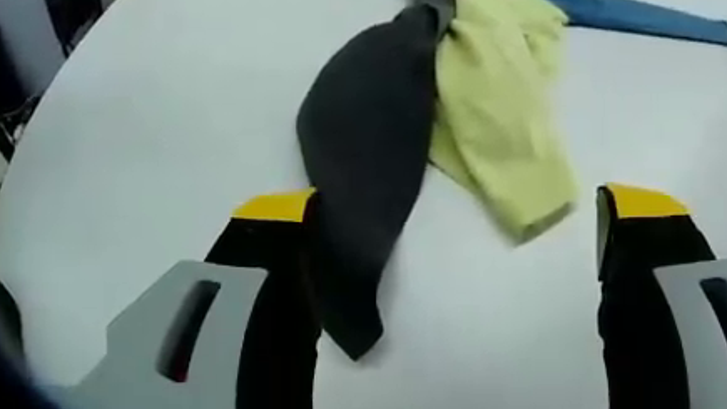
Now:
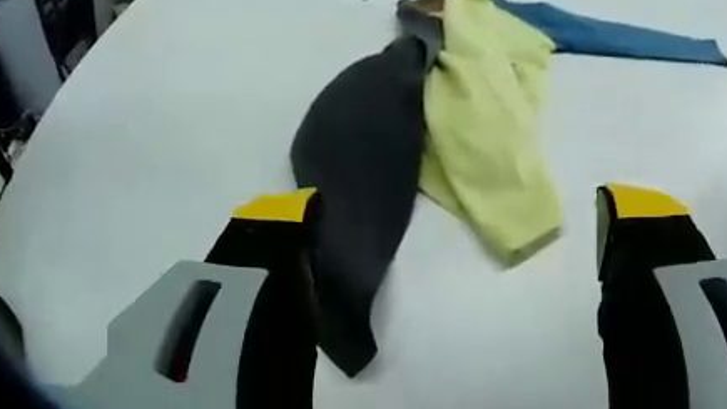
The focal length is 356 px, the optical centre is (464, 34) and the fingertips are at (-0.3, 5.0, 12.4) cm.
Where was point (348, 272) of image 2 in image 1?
[353, 253]
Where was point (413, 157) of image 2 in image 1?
[423, 128]
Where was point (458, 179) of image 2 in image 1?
[470, 149]
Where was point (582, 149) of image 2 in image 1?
[595, 123]
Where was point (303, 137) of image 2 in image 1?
[309, 110]
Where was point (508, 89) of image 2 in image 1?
[521, 59]
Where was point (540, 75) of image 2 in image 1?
[553, 47]
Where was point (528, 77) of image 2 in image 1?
[541, 48]
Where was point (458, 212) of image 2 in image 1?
[469, 185]
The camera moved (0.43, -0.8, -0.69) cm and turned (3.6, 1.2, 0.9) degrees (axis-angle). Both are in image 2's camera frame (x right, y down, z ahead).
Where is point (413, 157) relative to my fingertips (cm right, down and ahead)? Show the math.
Same point in image 1: (423, 128)
Lens distortion: small
Corrected for the turn = (423, 128) rotated by (-3.6, -1.2, -0.9) degrees = (416, 153)
Shift in y = 153 - 157 = -4 px, too small to triangulate
Estimated depth ≈ 23.5 cm
Right of the camera ≈ -3.5 cm
Down from the camera ≈ 8.5 cm
From the fingertips = (right, down, depth) - fingertips = (-3.5, 8.5, 23.5) - (-0.3, 5.0, 12.4) = (-3.2, 3.5, 11.1) cm
Between the fingers? no
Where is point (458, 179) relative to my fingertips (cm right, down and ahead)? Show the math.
Same point in image 1: (470, 149)
Lens distortion: small
Corrected for the turn = (470, 149) rotated by (-3.6, -1.2, -0.9) degrees = (465, 174)
Shift in x = 465 - 458 = 7 px, too small to triangulate
Estimated depth ≈ 22.7 cm
Right of the camera ≈ -0.4 cm
Down from the camera ≈ 9.8 cm
From the fingertips = (right, down, depth) - fingertips = (-0.4, 9.8, 22.7) - (-0.3, 5.0, 12.4) = (-0.1, 4.8, 10.3) cm
Between the fingers? no
